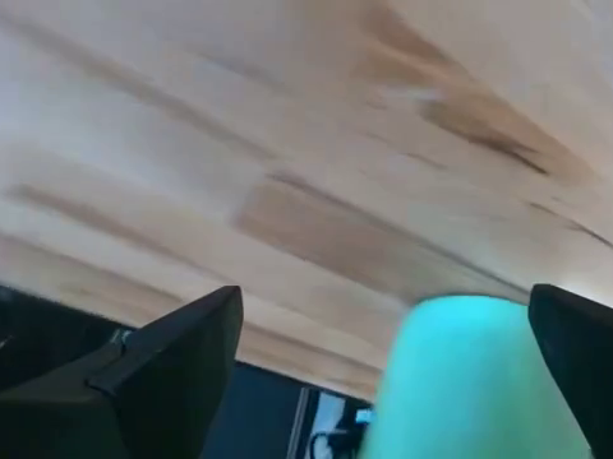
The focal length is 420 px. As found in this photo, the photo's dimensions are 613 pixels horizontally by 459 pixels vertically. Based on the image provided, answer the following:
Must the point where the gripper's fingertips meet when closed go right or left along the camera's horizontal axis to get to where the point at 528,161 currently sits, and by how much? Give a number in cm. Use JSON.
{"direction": "right", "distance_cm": 2.6}

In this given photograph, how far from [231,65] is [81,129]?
0.054 m

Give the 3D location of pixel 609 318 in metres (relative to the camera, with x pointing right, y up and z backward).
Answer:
(0.061, -0.018, -0.076)

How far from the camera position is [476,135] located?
0.084 m

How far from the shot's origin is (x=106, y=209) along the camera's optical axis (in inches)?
6.07

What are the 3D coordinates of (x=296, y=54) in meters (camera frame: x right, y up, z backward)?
(-0.002, 0.033, -0.079)

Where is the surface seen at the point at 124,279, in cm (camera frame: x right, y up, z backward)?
(-9.0, -2.5, -21.7)

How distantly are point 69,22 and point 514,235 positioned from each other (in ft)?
0.378

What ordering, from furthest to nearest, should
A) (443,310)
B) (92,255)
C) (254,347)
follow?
(254,347), (92,255), (443,310)

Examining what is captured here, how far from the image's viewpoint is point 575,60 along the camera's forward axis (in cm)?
6.5

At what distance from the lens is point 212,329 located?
9.0 centimetres

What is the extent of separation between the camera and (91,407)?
0.057m

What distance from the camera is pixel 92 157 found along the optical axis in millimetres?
127

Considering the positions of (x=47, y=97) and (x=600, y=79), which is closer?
(x=600, y=79)

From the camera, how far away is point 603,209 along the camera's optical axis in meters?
0.094

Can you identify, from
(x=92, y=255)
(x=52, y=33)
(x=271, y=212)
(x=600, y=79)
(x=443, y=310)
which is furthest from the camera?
(x=92, y=255)

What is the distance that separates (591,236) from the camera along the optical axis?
0.103m

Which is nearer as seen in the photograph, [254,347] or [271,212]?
[271,212]

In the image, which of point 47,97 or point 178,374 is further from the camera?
point 47,97

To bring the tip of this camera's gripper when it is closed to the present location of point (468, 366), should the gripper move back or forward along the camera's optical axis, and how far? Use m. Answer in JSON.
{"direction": "forward", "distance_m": 0.033}

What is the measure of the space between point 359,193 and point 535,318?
0.056 meters

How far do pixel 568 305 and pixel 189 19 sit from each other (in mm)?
97

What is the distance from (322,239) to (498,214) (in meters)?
0.056

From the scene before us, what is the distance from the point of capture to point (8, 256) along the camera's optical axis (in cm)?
22.4

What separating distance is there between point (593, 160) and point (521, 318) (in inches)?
3.21

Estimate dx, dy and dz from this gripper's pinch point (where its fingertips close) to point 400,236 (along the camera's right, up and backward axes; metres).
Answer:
(0.006, 0.017, -0.017)

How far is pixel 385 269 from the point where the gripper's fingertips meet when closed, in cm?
4.0
